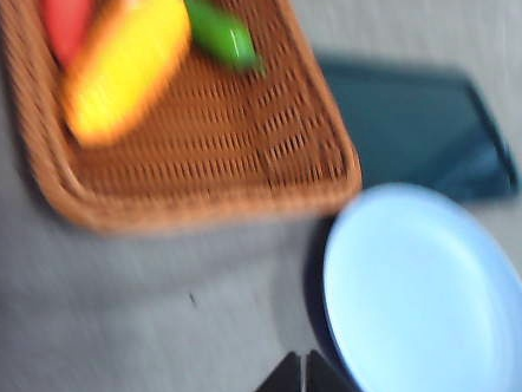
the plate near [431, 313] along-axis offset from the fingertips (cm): 27
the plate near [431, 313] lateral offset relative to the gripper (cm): right 10
